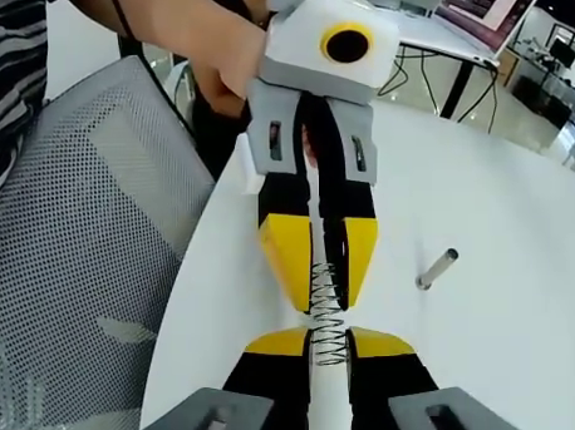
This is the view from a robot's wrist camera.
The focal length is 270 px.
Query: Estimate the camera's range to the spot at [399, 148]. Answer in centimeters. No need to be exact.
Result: 37 cm.
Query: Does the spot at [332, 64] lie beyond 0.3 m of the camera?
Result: Nope.
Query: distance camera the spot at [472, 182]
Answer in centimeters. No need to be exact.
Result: 33 cm.
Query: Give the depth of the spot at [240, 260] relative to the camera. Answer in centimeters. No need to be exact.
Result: 24 cm.
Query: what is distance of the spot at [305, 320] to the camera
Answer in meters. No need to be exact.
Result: 0.20 m.
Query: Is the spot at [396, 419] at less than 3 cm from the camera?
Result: Nope.
